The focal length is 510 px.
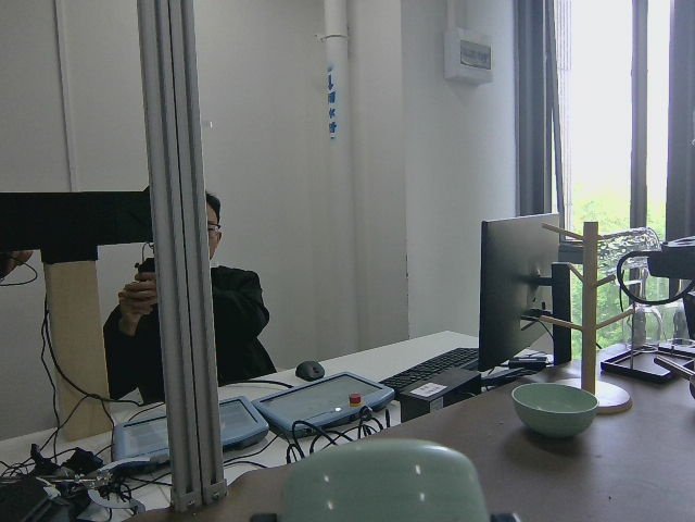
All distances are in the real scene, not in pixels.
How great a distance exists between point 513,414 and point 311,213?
2.230m

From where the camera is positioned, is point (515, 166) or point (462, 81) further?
point (515, 166)

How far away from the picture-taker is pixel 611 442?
31.10 inches

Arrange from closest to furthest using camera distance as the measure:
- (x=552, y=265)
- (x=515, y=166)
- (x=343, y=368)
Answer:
(x=552, y=265)
(x=343, y=368)
(x=515, y=166)

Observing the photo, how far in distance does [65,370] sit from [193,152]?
739mm

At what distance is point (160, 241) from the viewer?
2.024 ft

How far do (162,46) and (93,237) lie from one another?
652 millimetres

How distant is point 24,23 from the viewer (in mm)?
2158

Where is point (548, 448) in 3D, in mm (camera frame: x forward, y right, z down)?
(779, 310, 285)

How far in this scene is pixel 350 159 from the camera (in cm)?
276.3

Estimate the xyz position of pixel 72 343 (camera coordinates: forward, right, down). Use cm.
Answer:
(110.9, -60.6, 17.4)

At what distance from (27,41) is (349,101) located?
150.3cm

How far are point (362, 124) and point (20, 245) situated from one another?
6.416 ft

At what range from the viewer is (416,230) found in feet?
8.510

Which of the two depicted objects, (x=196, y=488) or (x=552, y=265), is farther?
(x=552, y=265)

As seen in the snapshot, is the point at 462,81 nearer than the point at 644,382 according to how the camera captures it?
No

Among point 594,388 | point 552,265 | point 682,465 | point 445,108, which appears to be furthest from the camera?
point 445,108

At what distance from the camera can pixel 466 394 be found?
1185 mm

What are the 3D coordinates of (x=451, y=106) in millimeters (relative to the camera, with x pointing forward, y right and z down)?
(2709, 553, -846)

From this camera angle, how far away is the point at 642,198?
1297 millimetres

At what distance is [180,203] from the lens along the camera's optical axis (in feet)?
2.036

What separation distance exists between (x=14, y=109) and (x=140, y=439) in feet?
5.974

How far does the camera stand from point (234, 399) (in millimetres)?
1225
